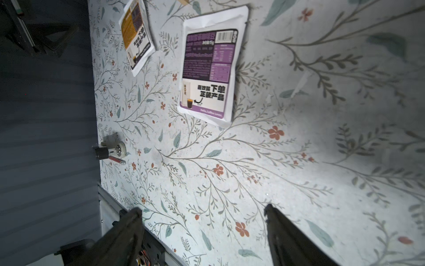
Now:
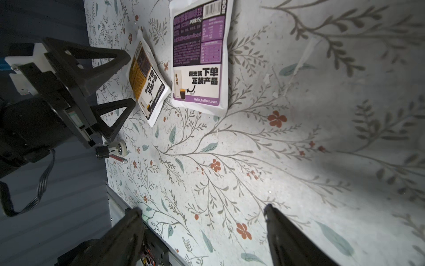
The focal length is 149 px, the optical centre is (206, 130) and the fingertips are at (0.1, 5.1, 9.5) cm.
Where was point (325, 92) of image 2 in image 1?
[315, 115]
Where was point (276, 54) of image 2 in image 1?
[277, 80]
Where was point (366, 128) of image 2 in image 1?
[345, 145]
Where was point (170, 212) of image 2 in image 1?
[170, 212]
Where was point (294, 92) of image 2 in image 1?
[291, 112]
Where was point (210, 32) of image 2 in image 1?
[221, 55]
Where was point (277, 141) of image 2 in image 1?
[275, 151]
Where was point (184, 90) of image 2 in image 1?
[191, 100]
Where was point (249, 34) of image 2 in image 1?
[254, 60]
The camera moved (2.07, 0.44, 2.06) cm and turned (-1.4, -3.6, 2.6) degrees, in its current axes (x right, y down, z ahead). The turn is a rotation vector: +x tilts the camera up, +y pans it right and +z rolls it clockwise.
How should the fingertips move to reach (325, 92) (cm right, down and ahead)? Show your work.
In image 1: (315, 115)
Lens distortion: small, but non-square pixels can throw off triangulation
Estimated depth ≈ 10.7 cm
Right of the camera ≈ 8.6 cm
Down from the camera ≈ -2.5 cm
Offset = (right, down, depth) - fingertips = (8.6, -2.5, 10.7) - (0.1, 5.1, 9.5) = (8.5, -7.6, 1.2) cm
Is that point where the fingertips would close? no
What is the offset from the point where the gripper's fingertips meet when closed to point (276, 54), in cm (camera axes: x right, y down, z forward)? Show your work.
In image 1: (277, 80)
Lens distortion: small, but non-square pixels can throw off triangulation
Estimated depth ≈ 12.6 cm
Right of the camera ≈ 6.0 cm
Down from the camera ≈ -6.0 cm
Offset = (right, down, depth) - fingertips = (6.0, -6.0, 12.6) - (0.1, 5.1, 9.5) = (5.9, -11.1, 3.1) cm
Is that point where the fingertips would close? no
